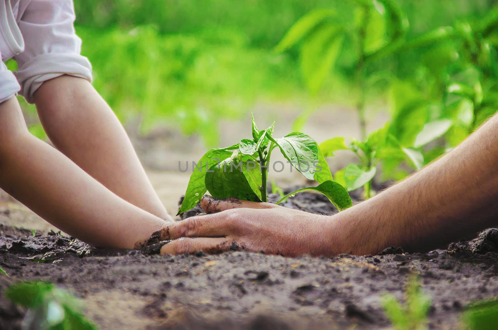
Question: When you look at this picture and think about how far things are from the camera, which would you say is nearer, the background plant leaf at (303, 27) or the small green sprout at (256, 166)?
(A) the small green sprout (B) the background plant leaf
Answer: A

